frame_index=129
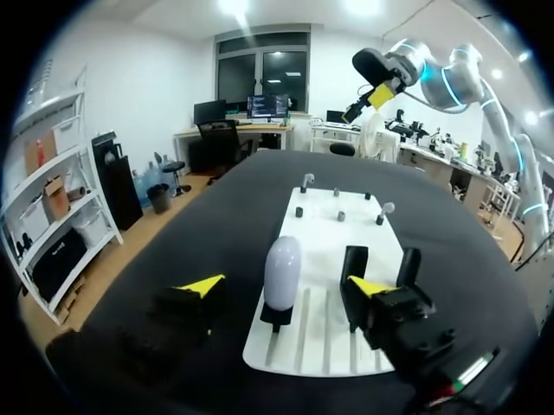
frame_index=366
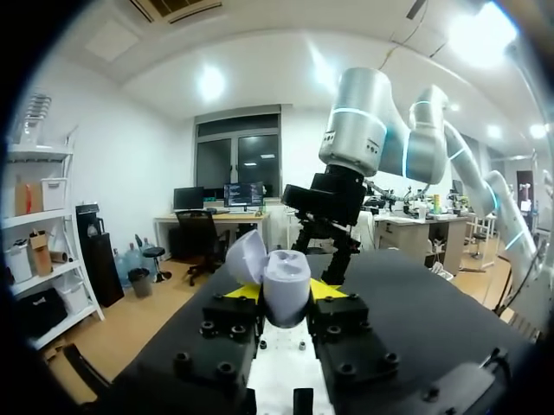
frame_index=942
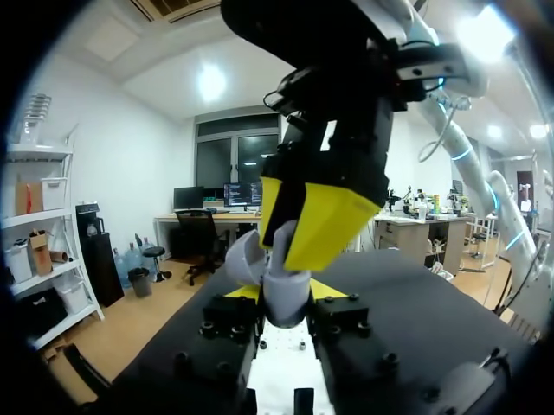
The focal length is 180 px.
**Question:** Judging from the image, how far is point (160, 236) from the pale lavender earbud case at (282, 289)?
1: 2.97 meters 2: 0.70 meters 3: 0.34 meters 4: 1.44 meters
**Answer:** 1

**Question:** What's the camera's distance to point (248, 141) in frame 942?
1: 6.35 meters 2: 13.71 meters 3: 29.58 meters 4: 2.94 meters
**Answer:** 4

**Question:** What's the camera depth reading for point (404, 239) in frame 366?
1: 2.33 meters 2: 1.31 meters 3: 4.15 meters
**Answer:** 2

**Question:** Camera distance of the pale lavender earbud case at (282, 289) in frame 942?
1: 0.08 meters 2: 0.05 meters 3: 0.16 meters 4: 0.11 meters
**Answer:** 1

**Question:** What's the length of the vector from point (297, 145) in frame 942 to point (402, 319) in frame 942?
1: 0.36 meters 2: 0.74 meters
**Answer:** 1

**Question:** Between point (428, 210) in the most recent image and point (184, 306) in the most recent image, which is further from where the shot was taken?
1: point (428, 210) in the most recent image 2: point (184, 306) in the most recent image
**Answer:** 1

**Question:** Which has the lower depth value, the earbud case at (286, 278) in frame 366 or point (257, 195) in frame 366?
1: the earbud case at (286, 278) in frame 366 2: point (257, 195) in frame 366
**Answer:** 1

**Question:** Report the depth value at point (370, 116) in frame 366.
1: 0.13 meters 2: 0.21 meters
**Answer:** 2

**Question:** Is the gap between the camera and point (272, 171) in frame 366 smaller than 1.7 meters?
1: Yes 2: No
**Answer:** 2

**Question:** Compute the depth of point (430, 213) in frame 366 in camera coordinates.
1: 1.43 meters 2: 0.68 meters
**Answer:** 1

